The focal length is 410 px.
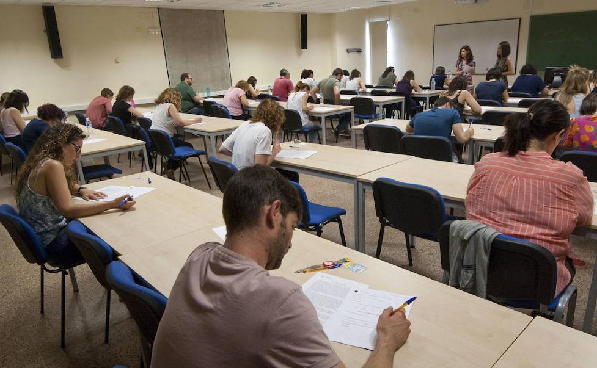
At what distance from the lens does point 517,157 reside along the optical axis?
1873 millimetres

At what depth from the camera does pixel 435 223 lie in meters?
2.38

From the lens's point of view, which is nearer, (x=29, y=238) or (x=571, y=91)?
(x=29, y=238)

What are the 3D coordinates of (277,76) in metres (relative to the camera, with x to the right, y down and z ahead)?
(-0.59, -3.07, 11.80)

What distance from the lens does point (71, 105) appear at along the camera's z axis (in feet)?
28.1

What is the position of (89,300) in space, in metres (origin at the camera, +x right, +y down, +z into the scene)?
(-1.47, 0.82, 3.05)

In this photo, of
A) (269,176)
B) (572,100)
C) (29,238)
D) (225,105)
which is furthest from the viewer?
(225,105)

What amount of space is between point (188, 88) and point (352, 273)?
23.4 ft

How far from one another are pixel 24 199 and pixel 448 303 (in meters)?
2.46

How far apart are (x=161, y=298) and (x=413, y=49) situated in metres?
11.3

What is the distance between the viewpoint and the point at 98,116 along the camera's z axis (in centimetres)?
689

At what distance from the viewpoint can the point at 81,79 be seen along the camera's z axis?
8709 mm

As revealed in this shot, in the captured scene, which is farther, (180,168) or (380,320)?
(180,168)

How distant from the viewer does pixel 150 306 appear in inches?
54.4

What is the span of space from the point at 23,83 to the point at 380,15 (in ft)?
29.1

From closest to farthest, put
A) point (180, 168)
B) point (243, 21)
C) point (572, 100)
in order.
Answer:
point (572, 100), point (180, 168), point (243, 21)

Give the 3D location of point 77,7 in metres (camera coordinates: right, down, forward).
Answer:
(-4.28, -3.45, 8.38)

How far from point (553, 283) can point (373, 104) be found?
6.05 m

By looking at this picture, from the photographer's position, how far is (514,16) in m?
9.05

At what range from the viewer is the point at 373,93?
888 centimetres

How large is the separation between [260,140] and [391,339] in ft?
7.67

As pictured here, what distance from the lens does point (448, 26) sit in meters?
10.3

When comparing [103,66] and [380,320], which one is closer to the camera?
[380,320]
